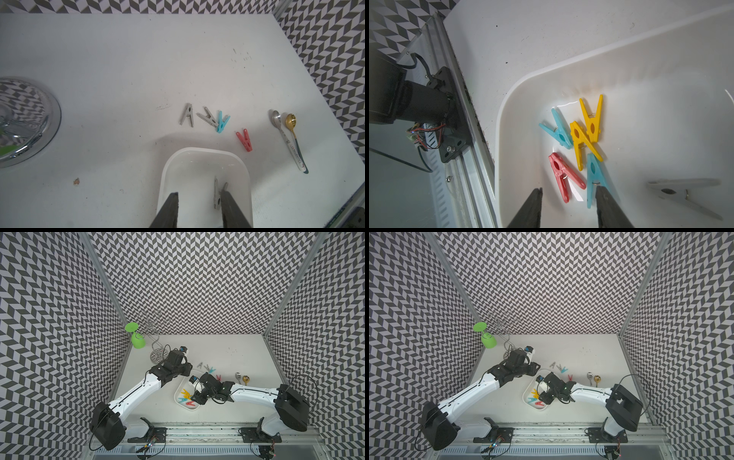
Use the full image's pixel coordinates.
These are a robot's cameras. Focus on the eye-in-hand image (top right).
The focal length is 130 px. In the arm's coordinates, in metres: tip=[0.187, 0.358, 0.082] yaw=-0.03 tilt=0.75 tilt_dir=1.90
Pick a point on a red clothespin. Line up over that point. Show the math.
Red clothespin: pixel (558, 171)
Where the gripper would land: (578, 175)
Gap right in the image ≈ -0.024 m
Gap up in the image ≈ 0.003 m
Image right, in the arm's axes = (cos(yaw), sin(yaw)) = (cos(-0.03), sin(-0.03)) = (1.000, -0.030)
Image up, in the arm's axes = (-sin(yaw), cos(yaw)) = (0.030, 1.000)
Move = gap right × image right + gap up × image up = -0.024 × (1.000, -0.030) + 0.003 × (0.030, 1.000) = (-0.024, 0.004) m
New position = tip + move = (0.187, 0.358) + (-0.024, 0.004) = (0.163, 0.362) m
Distance to move = √((-0.024)² + 0.004²) = 0.024 m
Lined up before moving (within 0.02 m)? 0.024 ≥ 0.02, so no
